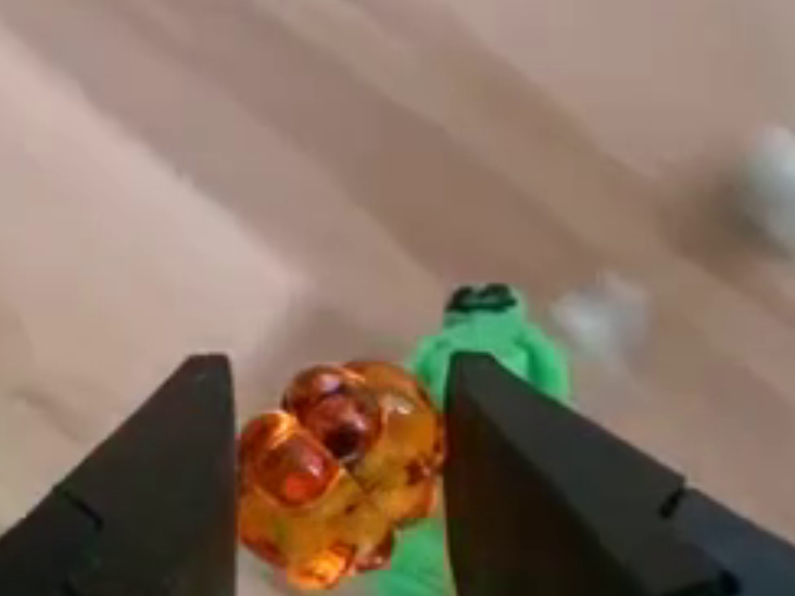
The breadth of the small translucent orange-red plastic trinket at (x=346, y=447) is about 2.3 cm.
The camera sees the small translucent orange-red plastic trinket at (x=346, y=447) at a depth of 10.2 cm.
